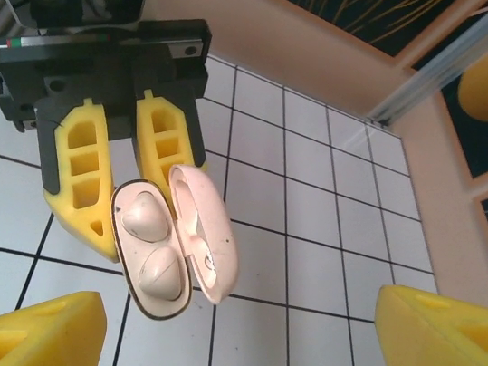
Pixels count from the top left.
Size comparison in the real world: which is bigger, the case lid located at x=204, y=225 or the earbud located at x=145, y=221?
the case lid

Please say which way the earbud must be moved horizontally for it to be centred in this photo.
right

